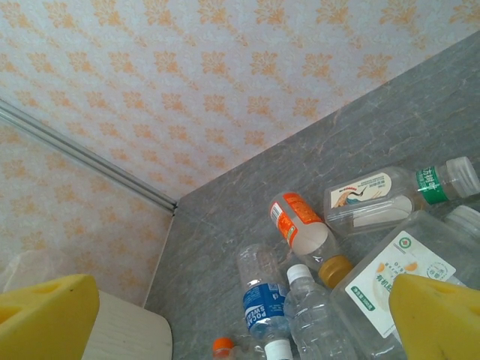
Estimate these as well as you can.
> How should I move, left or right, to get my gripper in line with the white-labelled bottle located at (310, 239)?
right
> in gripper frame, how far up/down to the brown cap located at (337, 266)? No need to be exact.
17 cm down
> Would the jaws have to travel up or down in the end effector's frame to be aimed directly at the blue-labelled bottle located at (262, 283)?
down
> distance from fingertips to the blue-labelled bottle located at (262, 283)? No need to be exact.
32 cm
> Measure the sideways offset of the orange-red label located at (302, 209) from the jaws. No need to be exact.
8 cm to the right
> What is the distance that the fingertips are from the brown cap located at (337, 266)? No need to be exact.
28 cm
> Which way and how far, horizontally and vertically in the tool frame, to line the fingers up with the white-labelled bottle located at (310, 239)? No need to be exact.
9 cm to the right, then 17 cm down
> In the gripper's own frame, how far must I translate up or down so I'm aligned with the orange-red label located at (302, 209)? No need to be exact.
15 cm down
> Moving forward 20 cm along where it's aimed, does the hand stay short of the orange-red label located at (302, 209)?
yes
